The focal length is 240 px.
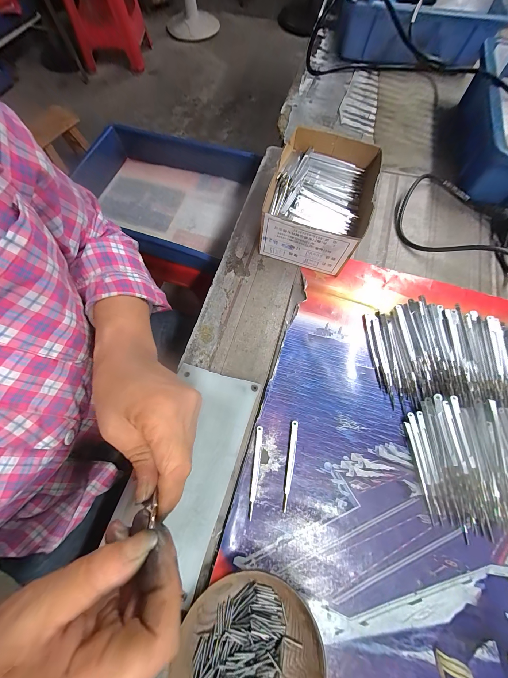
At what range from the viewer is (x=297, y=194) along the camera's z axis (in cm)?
30.6

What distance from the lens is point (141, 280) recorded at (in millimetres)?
279

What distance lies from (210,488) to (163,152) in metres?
0.70

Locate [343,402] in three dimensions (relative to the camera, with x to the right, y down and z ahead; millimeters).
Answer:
(102, 72, 273)

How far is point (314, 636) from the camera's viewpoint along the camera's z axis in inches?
7.82

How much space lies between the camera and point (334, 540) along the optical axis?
232 mm

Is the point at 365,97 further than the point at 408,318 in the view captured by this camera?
Yes

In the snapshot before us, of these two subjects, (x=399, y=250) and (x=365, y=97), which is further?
(x=365, y=97)

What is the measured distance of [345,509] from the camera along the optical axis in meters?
0.24

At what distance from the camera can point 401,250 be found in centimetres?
34.3

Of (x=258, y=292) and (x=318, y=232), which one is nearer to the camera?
(x=318, y=232)

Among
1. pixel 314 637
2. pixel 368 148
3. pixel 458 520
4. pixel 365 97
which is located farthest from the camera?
pixel 365 97

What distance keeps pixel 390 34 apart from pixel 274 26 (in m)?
1.59

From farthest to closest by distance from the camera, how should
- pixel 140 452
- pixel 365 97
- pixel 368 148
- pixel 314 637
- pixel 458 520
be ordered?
1. pixel 365 97
2. pixel 368 148
3. pixel 458 520
4. pixel 314 637
5. pixel 140 452

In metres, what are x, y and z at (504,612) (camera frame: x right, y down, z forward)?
(0.223, 0.243, 0.215)

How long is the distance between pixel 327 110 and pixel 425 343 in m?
0.46

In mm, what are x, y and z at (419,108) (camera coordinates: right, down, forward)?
(298, -416, 435)

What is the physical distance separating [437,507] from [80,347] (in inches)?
15.18

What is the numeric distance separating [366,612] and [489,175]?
1.715 feet

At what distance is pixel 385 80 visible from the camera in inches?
18.07

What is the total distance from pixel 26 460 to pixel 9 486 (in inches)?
0.78

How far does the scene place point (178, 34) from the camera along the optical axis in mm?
1482

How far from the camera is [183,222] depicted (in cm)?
54.6
